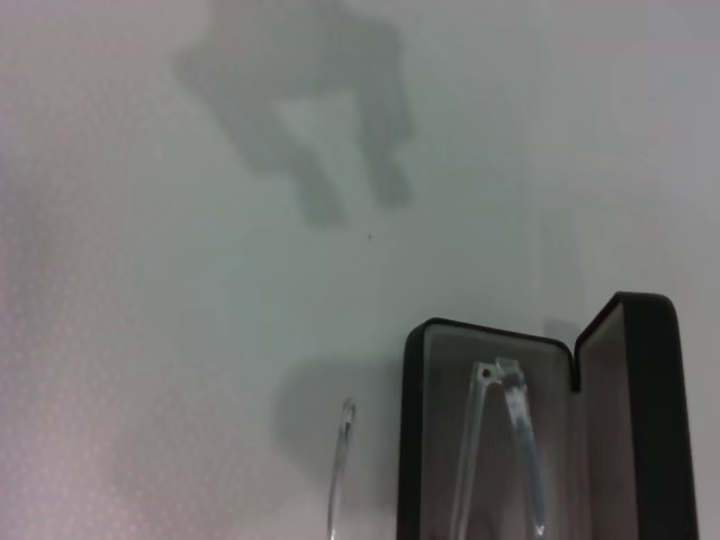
Could you estimate how far the spot at pixel <395, 275> is from the camera?
The depth is 25.8cm.
Could you estimate how far the spot at pixel <107, 457> is from the camera?
The depth is 21.3cm.
Could you estimate how far the spot at pixel <251, 205> is from the camera?
The depth is 24.6cm.
Could you estimate how far the spot at pixel <34, 82> is from the camera?
The depth is 22.9cm.
